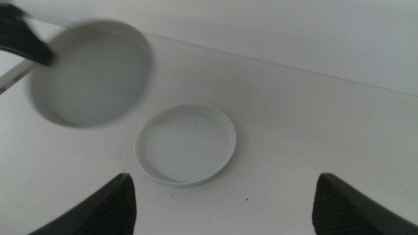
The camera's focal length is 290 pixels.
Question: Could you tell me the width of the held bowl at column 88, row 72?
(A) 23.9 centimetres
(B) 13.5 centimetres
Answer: B

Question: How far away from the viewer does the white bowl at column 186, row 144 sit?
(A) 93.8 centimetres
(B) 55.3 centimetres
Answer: B

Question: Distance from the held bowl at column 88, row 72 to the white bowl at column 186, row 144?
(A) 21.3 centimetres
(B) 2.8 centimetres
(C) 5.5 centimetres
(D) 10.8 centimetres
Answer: A

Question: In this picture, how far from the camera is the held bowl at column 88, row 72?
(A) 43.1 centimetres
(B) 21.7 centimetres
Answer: A

